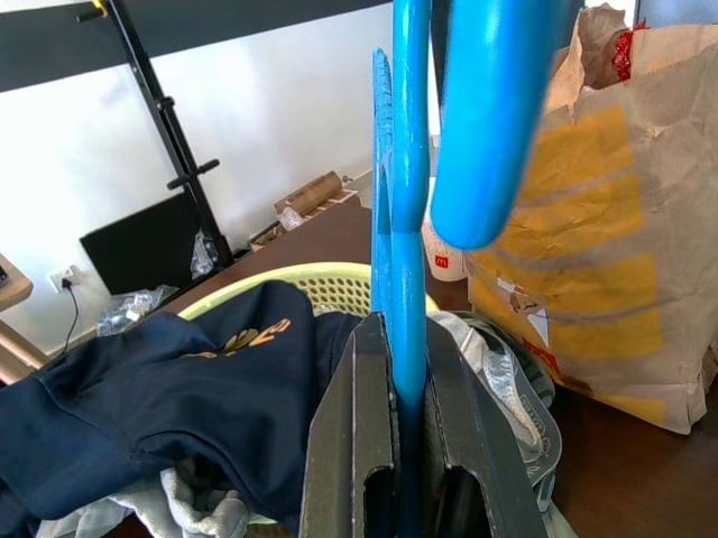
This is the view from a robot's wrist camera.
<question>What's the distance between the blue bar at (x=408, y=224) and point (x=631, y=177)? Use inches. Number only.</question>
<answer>8.6</answer>
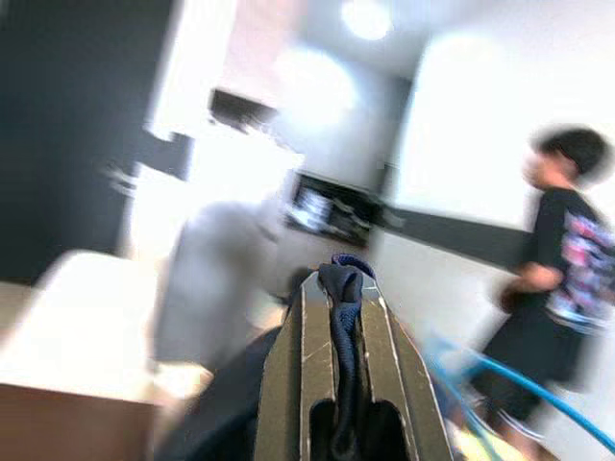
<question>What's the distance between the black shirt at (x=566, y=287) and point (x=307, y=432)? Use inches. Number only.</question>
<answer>54.9</answer>
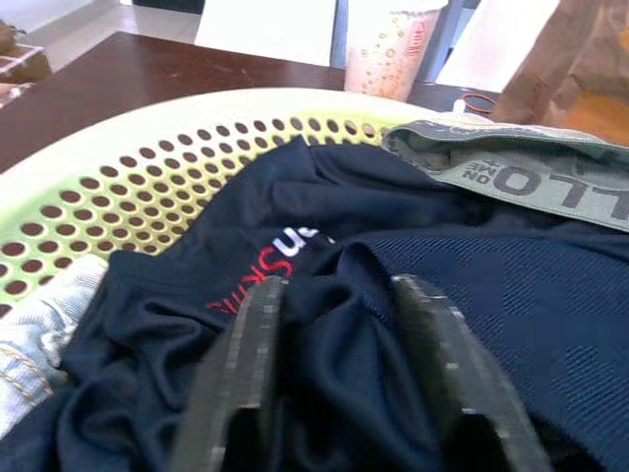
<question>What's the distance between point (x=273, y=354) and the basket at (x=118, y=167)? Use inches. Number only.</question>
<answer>5.9</answer>
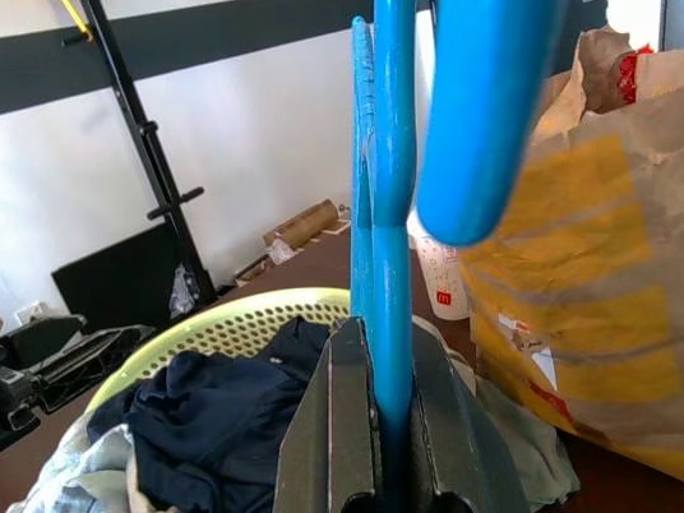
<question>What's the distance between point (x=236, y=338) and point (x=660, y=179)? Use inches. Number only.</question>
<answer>15.7</answer>
